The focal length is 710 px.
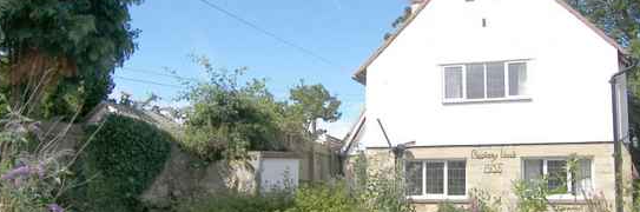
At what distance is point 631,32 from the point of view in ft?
113

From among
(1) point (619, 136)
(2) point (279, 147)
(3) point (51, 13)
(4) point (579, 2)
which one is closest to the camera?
(3) point (51, 13)

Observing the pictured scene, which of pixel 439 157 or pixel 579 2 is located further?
pixel 579 2

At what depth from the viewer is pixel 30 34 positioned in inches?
437

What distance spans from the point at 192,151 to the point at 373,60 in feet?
18.5

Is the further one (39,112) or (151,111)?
(151,111)

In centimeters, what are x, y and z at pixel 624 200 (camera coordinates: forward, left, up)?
(1659, -705, -220)

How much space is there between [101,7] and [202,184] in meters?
8.95

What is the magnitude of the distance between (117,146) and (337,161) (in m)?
11.2

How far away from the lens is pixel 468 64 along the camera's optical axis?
1890 cm

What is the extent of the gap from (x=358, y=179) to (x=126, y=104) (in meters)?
7.48

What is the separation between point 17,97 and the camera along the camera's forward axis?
1200 centimetres

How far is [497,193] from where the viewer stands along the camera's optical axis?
18.4m

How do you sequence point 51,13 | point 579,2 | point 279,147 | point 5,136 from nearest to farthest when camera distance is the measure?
point 5,136, point 51,13, point 279,147, point 579,2

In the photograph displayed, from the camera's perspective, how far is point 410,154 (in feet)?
63.6

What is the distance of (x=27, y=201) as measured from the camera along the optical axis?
492 centimetres

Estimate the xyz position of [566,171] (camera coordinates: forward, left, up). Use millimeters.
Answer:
(13483, -4645, -1234)

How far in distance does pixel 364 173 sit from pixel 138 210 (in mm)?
5805

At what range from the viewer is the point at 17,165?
5241mm

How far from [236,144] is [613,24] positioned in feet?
77.8

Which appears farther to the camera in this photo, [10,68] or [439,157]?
[439,157]

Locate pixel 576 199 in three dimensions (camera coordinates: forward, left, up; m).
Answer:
(17.21, -6.18, -2.25)

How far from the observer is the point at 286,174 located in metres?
19.9
